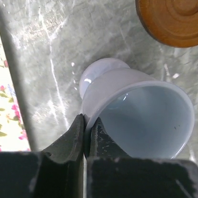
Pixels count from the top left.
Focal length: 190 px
i need the depth for the mug at pixel <137, 111>
Give it in inches. 7.4 inches.
Is point <160, 59> further back in the scene than point <186, 128>? Yes or no? Yes.
Camera-to-point <169, 132> range? Give it in inches. 6.3 inches.
How far would I have to move to get from the mug at pixel <137, 111> to point <68, 65> in a straight line? Give it in inches. 3.7 inches.
